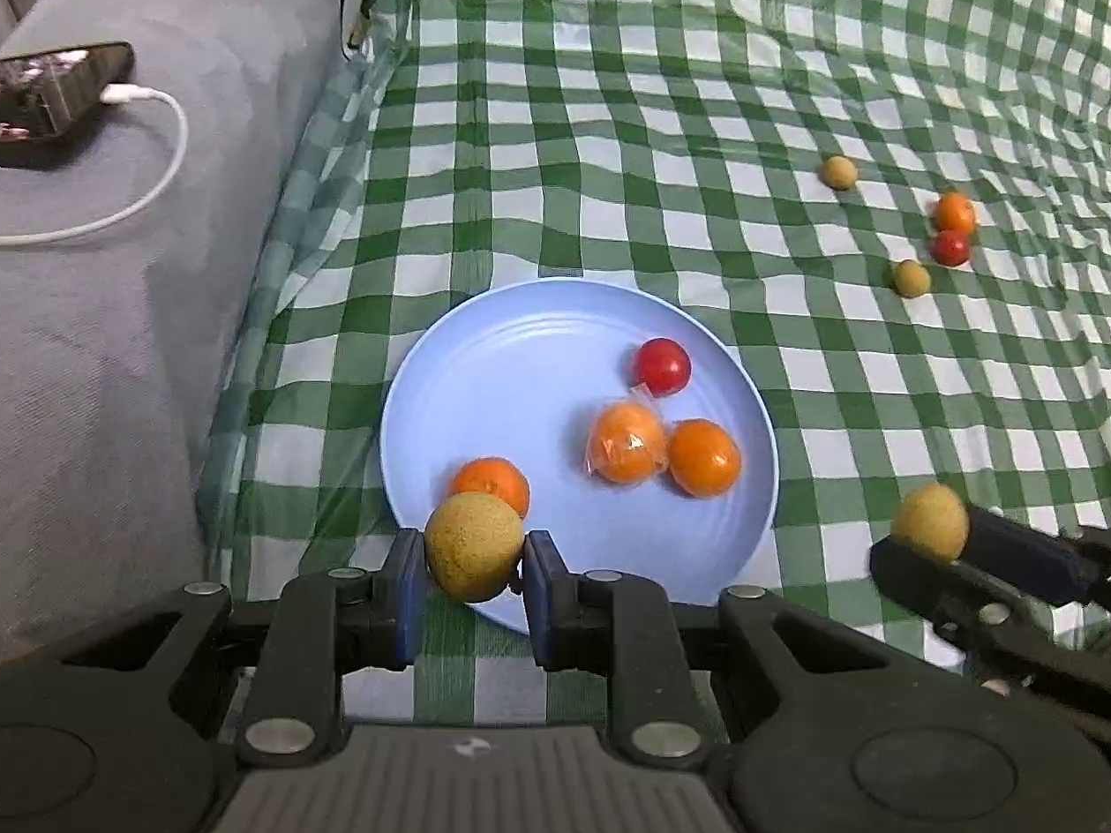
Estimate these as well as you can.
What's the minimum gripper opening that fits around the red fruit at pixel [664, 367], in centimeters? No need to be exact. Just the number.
3
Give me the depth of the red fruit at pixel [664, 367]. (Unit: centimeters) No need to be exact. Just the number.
34
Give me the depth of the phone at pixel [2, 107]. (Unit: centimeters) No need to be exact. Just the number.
22
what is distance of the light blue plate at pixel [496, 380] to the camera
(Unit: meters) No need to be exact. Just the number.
0.35
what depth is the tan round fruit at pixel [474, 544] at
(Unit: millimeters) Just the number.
135
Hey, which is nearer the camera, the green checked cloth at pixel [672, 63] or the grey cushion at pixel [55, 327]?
grey cushion
